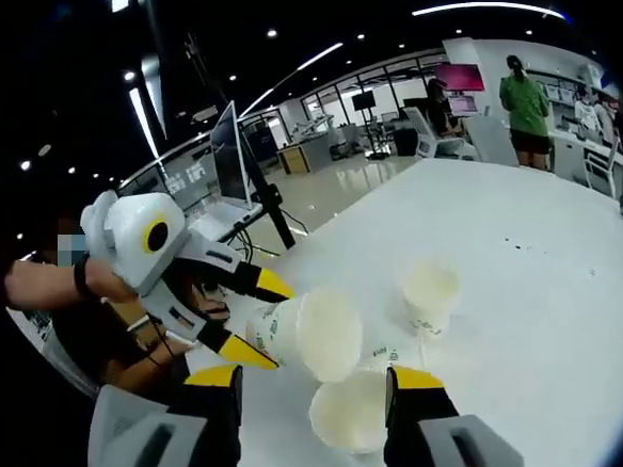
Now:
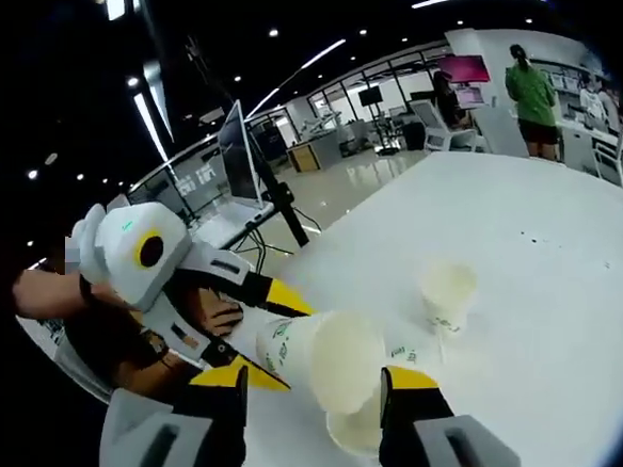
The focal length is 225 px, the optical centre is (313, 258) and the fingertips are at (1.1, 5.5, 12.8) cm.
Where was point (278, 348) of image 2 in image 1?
[268, 325]
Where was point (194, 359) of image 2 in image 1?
[190, 340]
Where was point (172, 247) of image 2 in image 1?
[174, 235]
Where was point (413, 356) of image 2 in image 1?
[394, 356]
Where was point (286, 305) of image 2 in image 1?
[274, 291]
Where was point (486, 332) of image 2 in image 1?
[469, 333]
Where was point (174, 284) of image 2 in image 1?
[172, 271]
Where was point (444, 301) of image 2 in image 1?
[426, 303]
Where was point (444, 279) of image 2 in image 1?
[427, 281]
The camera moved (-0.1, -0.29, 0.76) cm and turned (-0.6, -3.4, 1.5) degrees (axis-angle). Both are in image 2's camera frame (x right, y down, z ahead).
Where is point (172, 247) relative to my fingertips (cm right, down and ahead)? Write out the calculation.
Same point in image 1: (174, 235)
Lens distortion: too large to triangulate
Estimated depth ~ 14.1 cm
Right of the camera ~ -10.3 cm
Down from the camera ~ -0.8 cm
Offset = (right, down, depth) - fingertips = (-10.3, -0.8, 14.1) - (1.1, 5.5, 12.8) = (-11.4, -6.3, 1.3) cm
Between the fingers? no
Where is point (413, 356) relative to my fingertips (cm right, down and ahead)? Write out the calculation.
Same point in image 1: (394, 356)
Lens distortion: too large to triangulate
Estimated depth ~ 19.2 cm
Right of the camera ~ 9.9 cm
Down from the camera ~ 9.8 cm
Offset = (right, down, depth) - fingertips = (9.9, 9.8, 19.2) - (1.1, 5.5, 12.8) = (8.8, 4.3, 6.4) cm
Between the fingers? no
